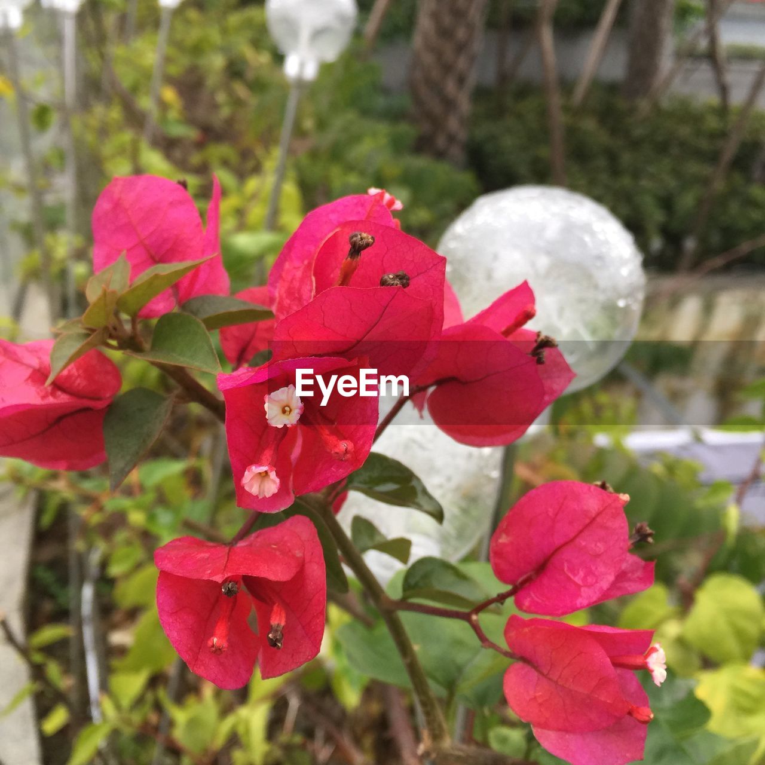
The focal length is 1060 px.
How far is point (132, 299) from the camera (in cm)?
27.8
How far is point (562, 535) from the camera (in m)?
0.292
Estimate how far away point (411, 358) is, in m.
0.261
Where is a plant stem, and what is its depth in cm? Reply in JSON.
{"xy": [396, 632], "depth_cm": 31.0}
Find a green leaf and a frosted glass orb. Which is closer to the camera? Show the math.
Green leaf: pixel (132, 430), depth ≈ 28.0 cm
Frosted glass orb: pixel (553, 268), depth ≈ 43.9 cm
Depths: 28.0 < 43.9
Closer: green leaf
